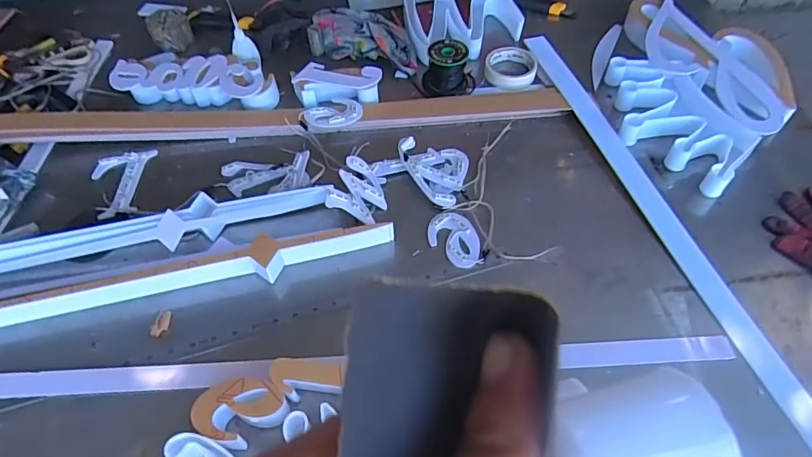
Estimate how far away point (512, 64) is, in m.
0.915
